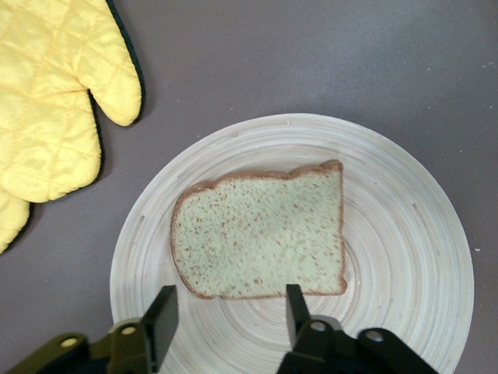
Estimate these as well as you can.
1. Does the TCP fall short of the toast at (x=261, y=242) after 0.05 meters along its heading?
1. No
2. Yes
2. Yes
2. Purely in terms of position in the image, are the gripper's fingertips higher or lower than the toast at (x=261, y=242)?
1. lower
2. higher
1. lower
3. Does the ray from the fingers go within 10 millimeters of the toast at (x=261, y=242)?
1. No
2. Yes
1. No
